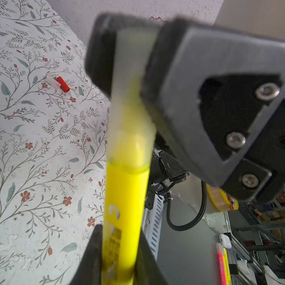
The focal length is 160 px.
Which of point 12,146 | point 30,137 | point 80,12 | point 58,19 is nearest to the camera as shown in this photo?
point 12,146

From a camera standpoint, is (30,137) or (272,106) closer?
(272,106)

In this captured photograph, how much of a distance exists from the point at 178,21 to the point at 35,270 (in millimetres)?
317

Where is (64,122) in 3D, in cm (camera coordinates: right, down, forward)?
(-19.0, -4.5, 36.2)

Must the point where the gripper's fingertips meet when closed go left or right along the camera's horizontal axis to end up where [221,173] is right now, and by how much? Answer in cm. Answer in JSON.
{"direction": "right", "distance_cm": 5.5}

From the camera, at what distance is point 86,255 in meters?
0.065

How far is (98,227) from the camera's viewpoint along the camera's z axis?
8.2 cm

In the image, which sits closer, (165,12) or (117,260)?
(117,260)

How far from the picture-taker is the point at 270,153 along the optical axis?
9.6cm

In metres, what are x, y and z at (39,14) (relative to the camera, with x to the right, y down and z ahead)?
(-0.326, -0.380, 0.458)

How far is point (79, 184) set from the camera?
0.324 meters

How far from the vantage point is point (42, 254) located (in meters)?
0.230

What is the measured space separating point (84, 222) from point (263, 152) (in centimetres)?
30.7

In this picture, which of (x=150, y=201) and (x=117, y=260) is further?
(x=150, y=201)

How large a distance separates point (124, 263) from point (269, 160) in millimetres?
88

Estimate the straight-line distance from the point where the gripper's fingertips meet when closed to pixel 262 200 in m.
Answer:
0.081

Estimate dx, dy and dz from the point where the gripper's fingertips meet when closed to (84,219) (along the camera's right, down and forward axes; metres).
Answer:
(-0.102, 0.092, 0.210)

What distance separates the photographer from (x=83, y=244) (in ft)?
0.933

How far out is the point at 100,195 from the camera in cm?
35.5

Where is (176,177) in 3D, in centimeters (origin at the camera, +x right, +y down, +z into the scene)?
(8.3, 8.4, 42.6)

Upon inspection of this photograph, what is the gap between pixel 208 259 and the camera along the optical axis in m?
0.573

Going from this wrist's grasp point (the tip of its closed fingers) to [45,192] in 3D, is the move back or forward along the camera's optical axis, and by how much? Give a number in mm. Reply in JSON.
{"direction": "forward", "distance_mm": 175}

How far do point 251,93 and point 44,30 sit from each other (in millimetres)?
586

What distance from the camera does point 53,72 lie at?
404 millimetres

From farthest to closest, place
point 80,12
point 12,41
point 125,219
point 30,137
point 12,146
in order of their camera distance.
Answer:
point 80,12, point 12,41, point 30,137, point 12,146, point 125,219

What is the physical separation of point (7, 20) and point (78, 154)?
1.236 ft

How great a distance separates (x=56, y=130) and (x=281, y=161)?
36.1 centimetres
